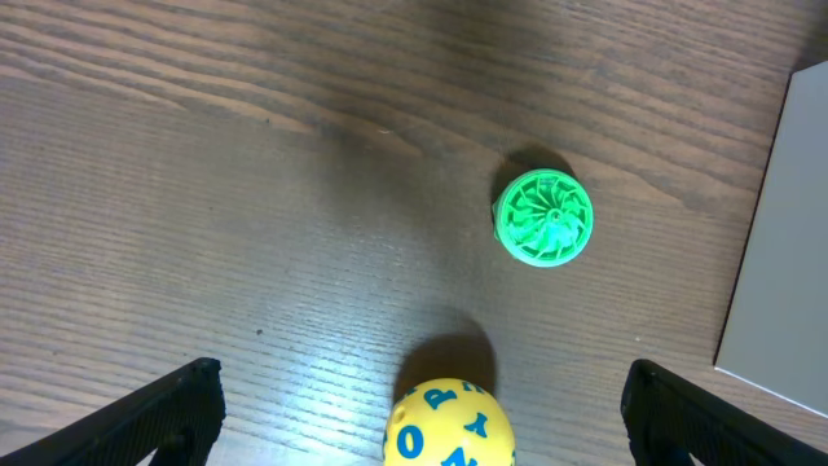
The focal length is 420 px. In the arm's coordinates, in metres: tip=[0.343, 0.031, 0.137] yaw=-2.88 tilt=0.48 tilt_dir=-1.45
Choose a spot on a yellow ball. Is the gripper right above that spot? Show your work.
Yellow ball: at (446, 427)
Going straight down, the gripper lands at: (397, 296)
Gap right in the picture ≈ 0.021 m
Gap up in the picture ≈ -0.051 m
Picture right, in the arm's axes = (cos(yaw), sin(yaw)) = (cos(-2.88), sin(-2.88)) = (-0.966, -0.259)
Picture up, in the arm's axes = (-sin(yaw), cos(yaw)) = (0.259, -0.966)
Move = gap right × picture right + gap up × picture up = 0.021 × (-0.966, -0.259) + (-0.051) × (0.259, -0.966) = (-0.033, 0.044) m
New position = tip + move = (0.343, 0.031) + (-0.033, 0.044) = (0.310, 0.075) m
Distance to move = √((-0.033)² + 0.044²) = 0.055 m
Lined up (within 0.02 m)? 0.055 ≥ 0.02, so no
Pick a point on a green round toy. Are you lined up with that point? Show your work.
Green round toy: at (541, 207)
Going straight down, the gripper lands at: (397, 296)
Gap right in the picture ≈ 0.074 m
Gap up in the picture ≈ 0.051 m
Picture right, in the arm's axes = (cos(yaw), sin(yaw)) = (cos(-2.88), sin(-2.88)) = (-0.966, -0.259)
Picture up, in the arm's axes = (-sin(yaw), cos(yaw)) = (0.259, -0.966)
Move = gap right × picture right + gap up × picture up = 0.074 × (-0.966, -0.259) + 0.051 × (0.259, -0.966) = (-0.058, -0.068) m
New position = tip + move = (0.343, 0.031) + (-0.058, -0.068) = (0.285, -0.037) m
Distance to move = √((-0.058)² + (-0.068)²) = 0.089 m
Lined up (within 0.02 m)? 0.089 ≥ 0.02, so no
